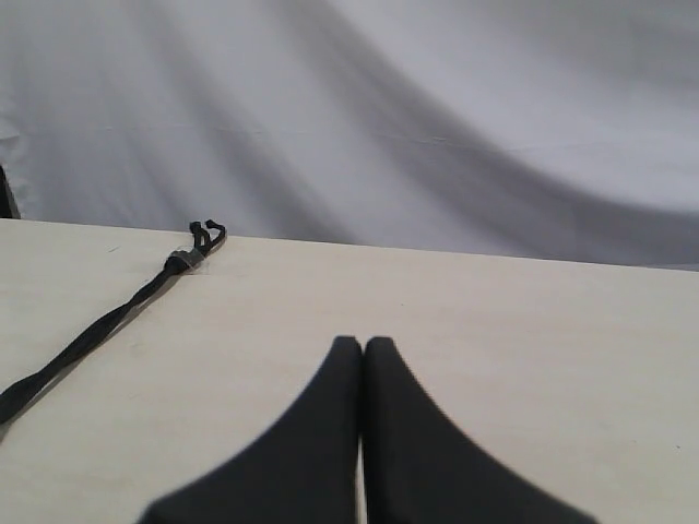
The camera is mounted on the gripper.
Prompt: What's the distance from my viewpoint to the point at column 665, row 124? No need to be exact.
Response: About 88 cm.

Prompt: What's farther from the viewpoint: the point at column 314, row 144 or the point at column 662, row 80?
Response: The point at column 314, row 144.

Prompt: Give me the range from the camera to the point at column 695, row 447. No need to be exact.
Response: About 39 cm.

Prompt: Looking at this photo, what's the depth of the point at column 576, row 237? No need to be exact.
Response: About 97 cm.

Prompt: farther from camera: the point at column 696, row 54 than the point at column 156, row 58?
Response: No.

